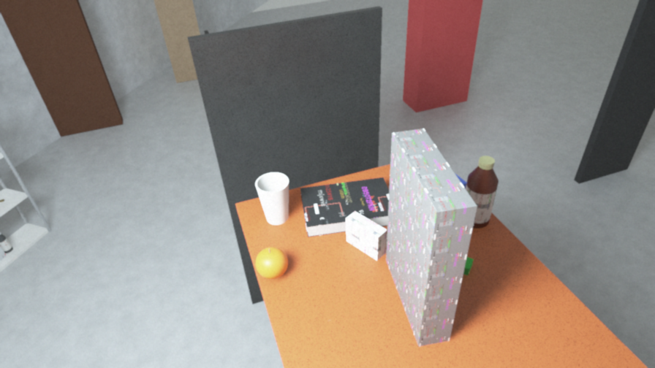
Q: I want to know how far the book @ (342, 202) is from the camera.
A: Approximately 100.8 cm
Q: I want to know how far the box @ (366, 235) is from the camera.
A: Approximately 88.8 cm
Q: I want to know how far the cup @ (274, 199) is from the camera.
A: Approximately 94.9 cm
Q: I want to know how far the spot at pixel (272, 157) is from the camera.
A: Approximately 146.3 cm
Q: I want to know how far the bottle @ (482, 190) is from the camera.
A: Approximately 90.0 cm
